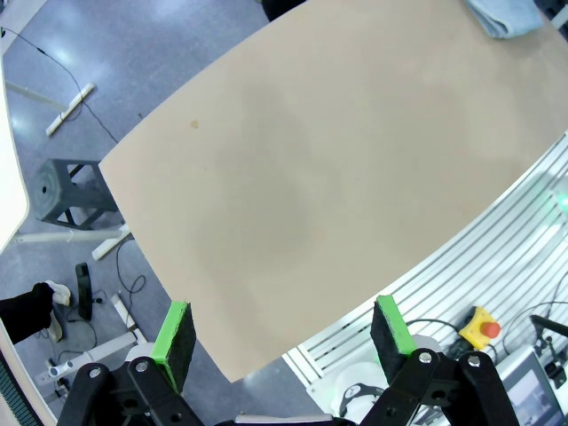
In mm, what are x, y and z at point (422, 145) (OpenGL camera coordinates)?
(273, 143, -578)

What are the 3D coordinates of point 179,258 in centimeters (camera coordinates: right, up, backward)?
(-21.6, -8.3, -64.9)

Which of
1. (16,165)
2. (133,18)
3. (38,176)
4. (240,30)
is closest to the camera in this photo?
(16,165)

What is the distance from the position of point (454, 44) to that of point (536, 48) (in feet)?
0.83

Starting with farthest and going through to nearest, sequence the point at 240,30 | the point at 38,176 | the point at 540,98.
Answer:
the point at 240,30
the point at 38,176
the point at 540,98

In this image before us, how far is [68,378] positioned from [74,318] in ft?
1.72

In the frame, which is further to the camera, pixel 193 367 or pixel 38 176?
pixel 193 367

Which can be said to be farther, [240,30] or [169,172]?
[240,30]

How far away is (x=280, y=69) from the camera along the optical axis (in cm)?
62.8

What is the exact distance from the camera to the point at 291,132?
2.035 ft

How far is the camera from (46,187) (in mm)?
1297

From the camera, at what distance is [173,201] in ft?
2.15

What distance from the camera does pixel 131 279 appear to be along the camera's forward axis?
1.65 metres

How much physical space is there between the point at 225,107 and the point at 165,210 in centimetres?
25.3

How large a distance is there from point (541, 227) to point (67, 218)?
2183 millimetres

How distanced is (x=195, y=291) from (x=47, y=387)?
87.02 inches

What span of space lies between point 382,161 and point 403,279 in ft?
0.95

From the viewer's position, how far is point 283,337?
60.7 centimetres

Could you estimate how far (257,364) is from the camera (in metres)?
0.61

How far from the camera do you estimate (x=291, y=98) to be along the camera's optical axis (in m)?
0.62

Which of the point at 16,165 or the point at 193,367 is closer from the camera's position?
the point at 16,165

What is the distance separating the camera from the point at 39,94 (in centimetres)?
144.7

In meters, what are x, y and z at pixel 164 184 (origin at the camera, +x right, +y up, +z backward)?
(-0.255, 0.075, -0.661)
